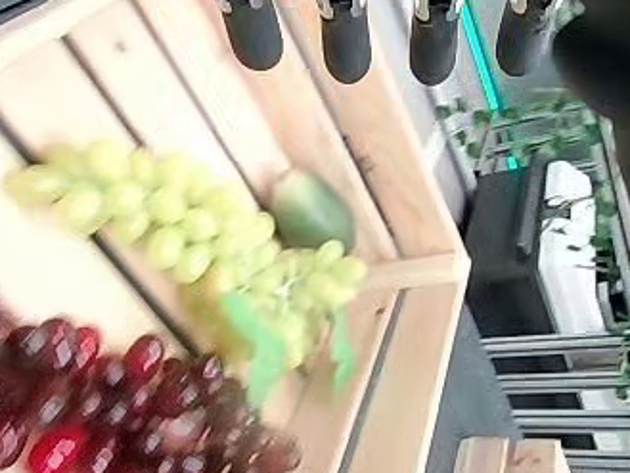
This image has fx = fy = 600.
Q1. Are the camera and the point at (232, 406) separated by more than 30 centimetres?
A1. yes

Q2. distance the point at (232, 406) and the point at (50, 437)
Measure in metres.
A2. 0.099 metres

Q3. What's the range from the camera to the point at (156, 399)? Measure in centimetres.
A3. 34.9 centimetres

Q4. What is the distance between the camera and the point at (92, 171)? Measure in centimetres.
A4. 34.6 centimetres

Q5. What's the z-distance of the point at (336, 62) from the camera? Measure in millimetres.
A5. 185 millimetres

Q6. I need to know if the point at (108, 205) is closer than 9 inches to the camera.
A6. no

